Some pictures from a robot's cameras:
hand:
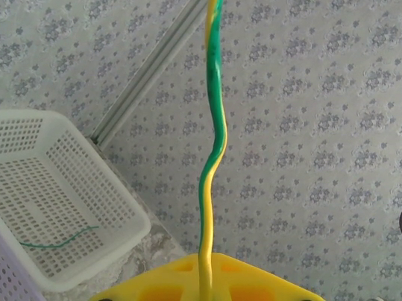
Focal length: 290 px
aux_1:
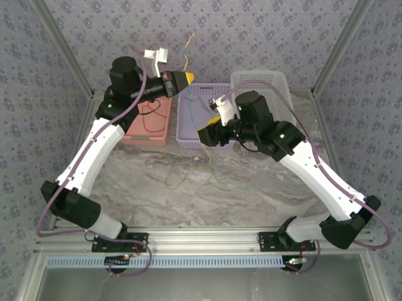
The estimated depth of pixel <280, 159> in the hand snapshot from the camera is 71.9 cm.
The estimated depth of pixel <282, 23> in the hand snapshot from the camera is 67.2 cm.
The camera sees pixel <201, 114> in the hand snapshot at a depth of 78.1 cm.
